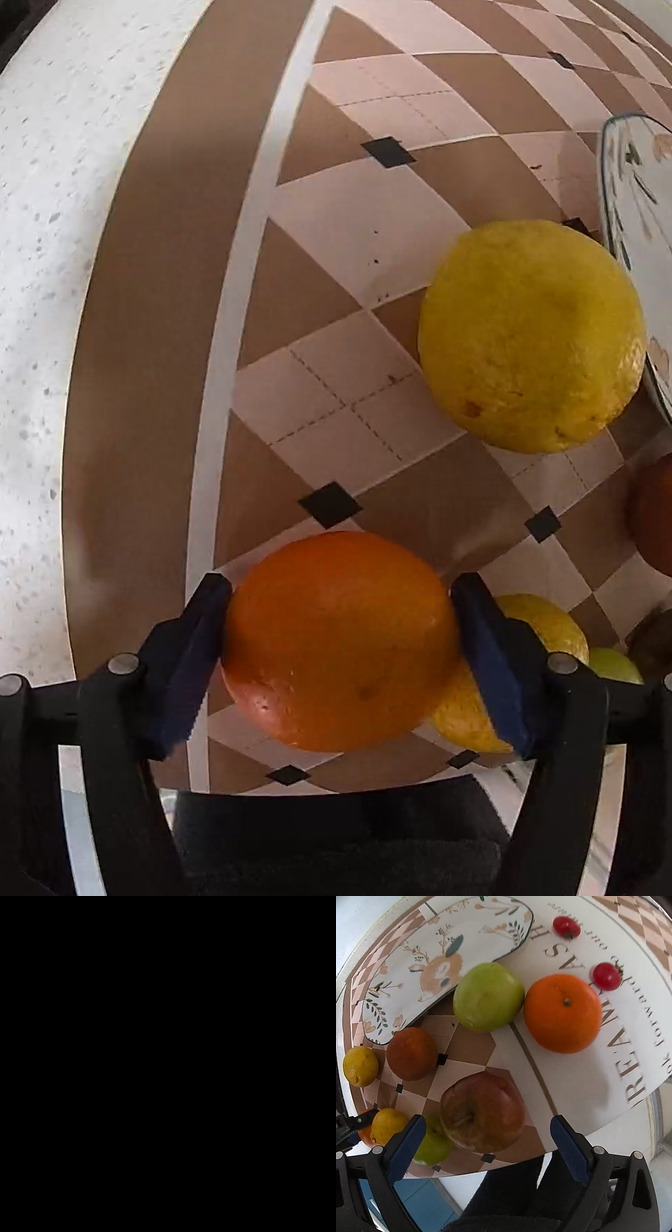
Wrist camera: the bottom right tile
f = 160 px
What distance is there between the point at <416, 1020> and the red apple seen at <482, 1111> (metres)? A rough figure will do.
0.15 m

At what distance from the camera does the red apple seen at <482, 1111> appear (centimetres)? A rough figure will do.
10 cm

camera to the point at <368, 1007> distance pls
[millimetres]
172 mm

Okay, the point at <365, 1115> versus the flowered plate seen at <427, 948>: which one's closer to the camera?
the point at <365, 1115>

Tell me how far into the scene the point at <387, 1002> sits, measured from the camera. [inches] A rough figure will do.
7 in

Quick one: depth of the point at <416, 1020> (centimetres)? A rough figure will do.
17 cm

